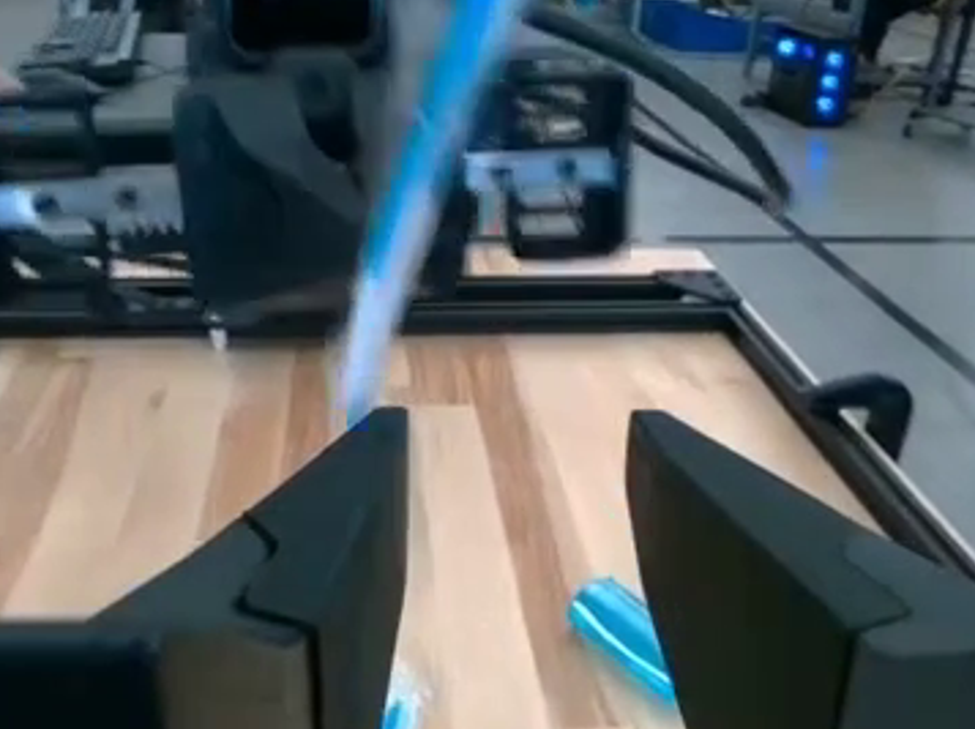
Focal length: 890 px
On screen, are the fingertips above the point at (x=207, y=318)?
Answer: No
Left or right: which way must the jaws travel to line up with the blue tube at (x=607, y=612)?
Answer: Right
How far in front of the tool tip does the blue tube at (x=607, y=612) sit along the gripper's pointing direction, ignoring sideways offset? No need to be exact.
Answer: 0.26 m
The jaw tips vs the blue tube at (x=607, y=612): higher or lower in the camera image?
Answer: Higher
